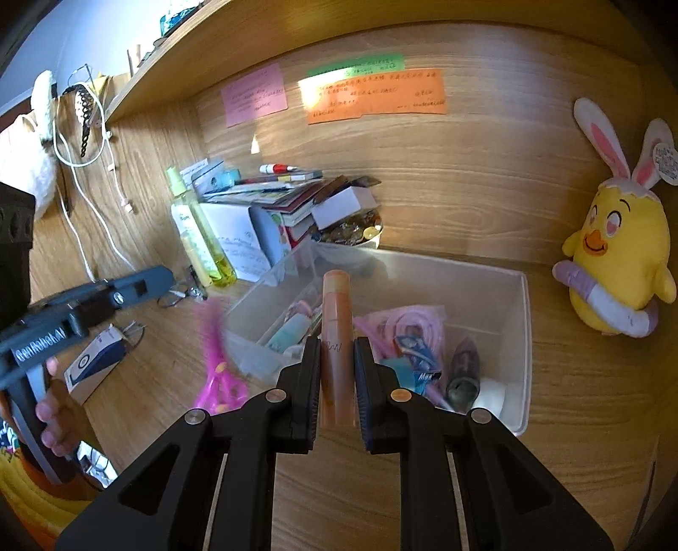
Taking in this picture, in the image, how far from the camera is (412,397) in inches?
3.01

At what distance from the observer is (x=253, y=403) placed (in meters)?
0.072

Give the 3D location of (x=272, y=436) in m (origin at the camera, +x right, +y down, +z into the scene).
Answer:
(-0.018, 0.044, 0.064)

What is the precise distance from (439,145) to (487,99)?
97 millimetres

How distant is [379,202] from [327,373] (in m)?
0.330

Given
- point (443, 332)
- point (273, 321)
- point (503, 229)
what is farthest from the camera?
point (503, 229)

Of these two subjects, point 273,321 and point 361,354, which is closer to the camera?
point 361,354

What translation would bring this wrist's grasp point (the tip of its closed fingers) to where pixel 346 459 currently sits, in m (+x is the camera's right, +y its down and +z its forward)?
(0.009, 0.107, 0.047)

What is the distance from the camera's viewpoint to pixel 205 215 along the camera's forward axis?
352mm

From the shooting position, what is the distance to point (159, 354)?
30.7cm

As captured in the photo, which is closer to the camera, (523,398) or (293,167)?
(523,398)

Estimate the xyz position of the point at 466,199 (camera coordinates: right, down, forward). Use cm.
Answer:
(18.6, -11.4, 32.0)

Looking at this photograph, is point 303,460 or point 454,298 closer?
point 303,460

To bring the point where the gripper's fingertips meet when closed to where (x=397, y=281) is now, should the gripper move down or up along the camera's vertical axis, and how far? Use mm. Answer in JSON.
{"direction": "up", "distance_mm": 36}

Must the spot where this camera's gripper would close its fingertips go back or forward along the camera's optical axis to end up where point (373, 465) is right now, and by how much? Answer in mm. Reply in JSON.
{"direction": "forward", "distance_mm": 39}

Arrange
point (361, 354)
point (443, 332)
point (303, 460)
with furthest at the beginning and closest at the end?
point (443, 332), point (303, 460), point (361, 354)

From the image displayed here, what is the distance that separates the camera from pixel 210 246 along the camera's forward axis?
37.2 cm

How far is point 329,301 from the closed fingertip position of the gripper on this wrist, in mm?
27

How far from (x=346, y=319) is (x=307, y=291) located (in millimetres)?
209

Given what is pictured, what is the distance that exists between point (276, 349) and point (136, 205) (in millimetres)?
375

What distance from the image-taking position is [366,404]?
0.076 m

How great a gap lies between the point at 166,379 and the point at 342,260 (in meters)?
0.272

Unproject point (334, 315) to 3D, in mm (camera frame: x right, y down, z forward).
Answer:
(0, 16, 125)

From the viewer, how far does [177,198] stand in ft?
1.029

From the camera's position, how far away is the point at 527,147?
233 millimetres

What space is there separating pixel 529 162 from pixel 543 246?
126 mm

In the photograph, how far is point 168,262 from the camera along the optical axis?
43.9 cm
